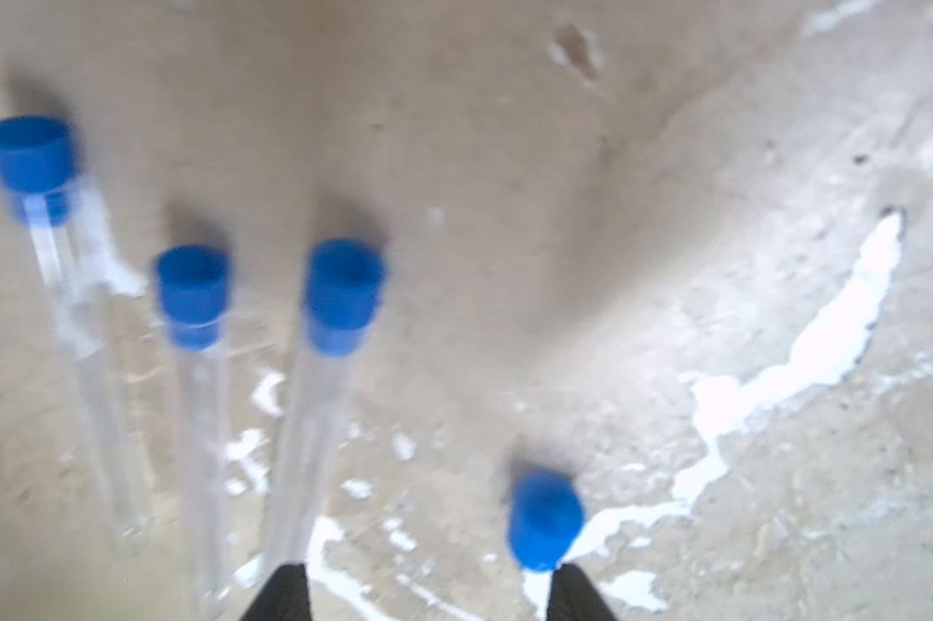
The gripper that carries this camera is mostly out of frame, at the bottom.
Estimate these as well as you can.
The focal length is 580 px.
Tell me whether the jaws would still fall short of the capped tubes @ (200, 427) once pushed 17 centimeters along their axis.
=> No.
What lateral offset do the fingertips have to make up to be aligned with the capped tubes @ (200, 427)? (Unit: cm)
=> Left: 7.0 centimeters.
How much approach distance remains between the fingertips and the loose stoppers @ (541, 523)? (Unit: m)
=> ~0.035 meters.
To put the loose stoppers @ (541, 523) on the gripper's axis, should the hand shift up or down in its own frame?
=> Down.
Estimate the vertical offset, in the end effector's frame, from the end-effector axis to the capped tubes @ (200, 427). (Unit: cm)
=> Down: 3.0 centimeters.
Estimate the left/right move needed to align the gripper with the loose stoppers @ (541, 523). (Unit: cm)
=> Right: 2.7 centimeters.
